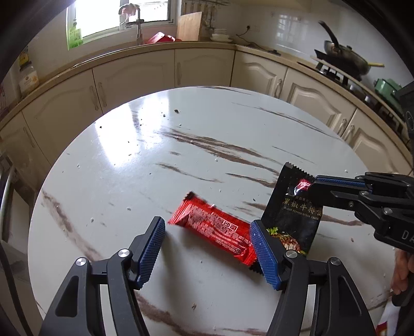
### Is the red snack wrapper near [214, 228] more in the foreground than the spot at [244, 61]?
Yes.

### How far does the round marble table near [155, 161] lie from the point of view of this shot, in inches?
About 7.5 inches.

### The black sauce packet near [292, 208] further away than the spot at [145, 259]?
Yes.

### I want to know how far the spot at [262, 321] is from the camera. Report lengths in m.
About 0.095 metres.

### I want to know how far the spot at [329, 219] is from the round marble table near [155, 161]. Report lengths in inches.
About 8.8 inches.

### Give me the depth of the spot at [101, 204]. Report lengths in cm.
About 14.8 centimetres.

